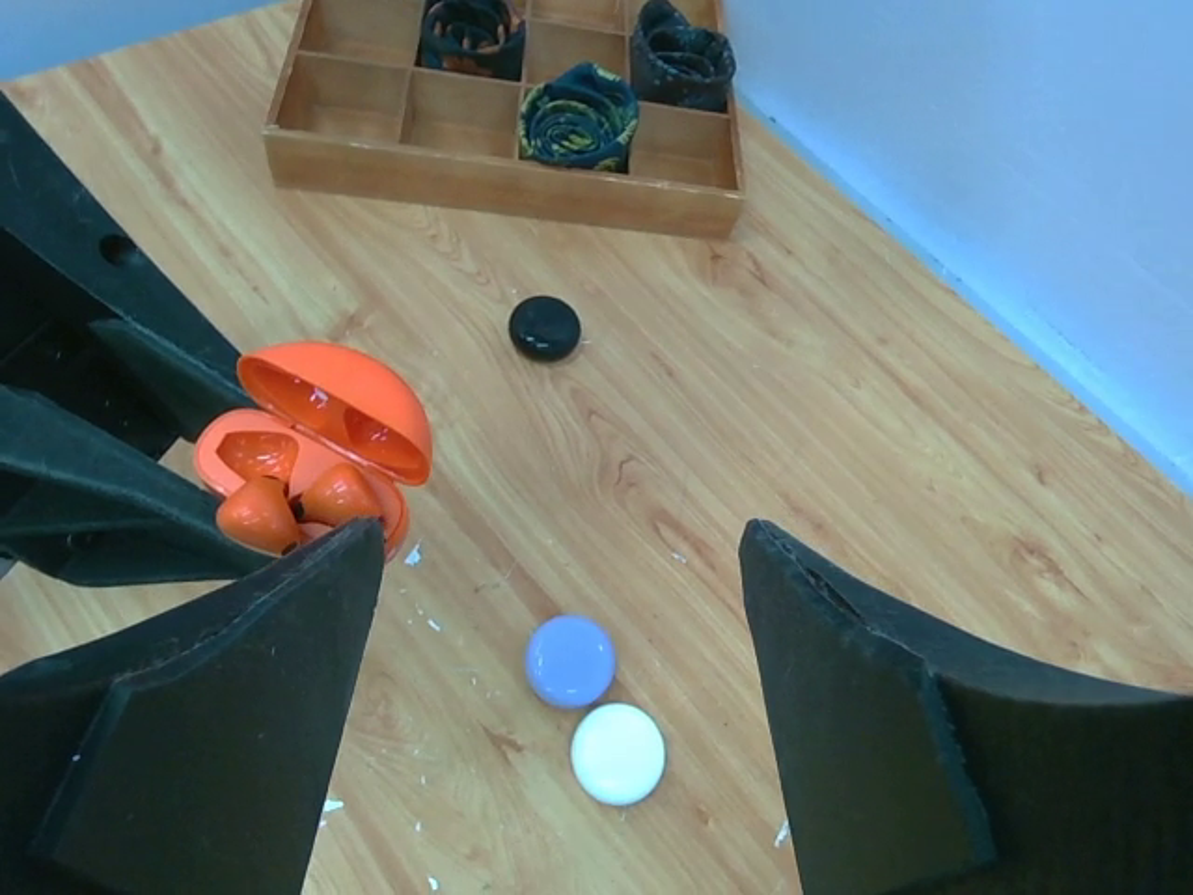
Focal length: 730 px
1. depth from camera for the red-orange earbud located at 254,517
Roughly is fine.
That's 6 inches.
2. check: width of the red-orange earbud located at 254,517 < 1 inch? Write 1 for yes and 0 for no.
1
